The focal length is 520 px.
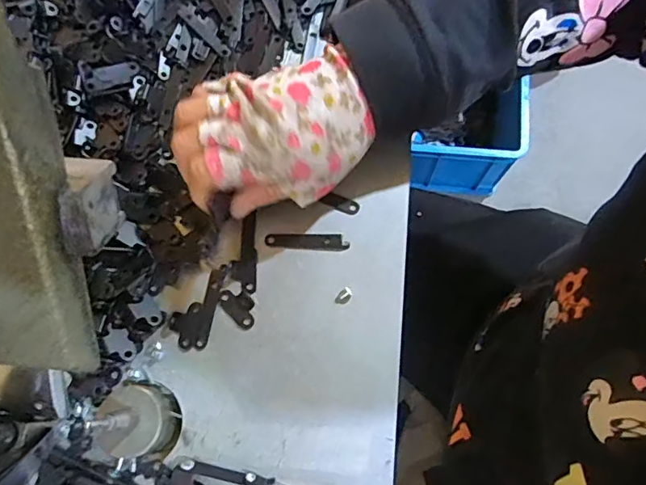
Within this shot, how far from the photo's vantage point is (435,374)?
0.536m

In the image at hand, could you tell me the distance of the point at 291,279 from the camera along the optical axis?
12.87 inches

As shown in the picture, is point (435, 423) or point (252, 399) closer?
point (252, 399)

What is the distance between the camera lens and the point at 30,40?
1.195 feet

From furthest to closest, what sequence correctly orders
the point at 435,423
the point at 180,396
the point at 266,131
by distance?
the point at 435,423 → the point at 180,396 → the point at 266,131

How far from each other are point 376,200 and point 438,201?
23.7 centimetres

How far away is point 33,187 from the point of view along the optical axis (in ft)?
0.400

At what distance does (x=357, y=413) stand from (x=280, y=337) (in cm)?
6.3

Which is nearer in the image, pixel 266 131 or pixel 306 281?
pixel 266 131

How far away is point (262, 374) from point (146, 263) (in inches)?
3.99

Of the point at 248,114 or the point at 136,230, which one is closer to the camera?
the point at 248,114

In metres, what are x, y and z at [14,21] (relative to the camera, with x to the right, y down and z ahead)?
(-0.224, -0.161, 0.369)

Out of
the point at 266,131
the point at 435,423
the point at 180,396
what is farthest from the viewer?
the point at 435,423

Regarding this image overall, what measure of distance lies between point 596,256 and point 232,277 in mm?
221

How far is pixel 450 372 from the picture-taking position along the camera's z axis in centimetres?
52.7

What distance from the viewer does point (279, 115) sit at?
280mm

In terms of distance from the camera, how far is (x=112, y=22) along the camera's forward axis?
367 mm

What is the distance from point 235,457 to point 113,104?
247 mm

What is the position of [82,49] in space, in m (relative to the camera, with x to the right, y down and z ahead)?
(-0.171, -0.137, 0.362)

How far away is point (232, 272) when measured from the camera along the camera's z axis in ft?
1.073

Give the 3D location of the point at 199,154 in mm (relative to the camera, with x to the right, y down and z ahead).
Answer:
(-70, -50, 292)

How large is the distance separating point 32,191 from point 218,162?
16.6 centimetres

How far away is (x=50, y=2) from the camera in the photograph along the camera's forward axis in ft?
1.221
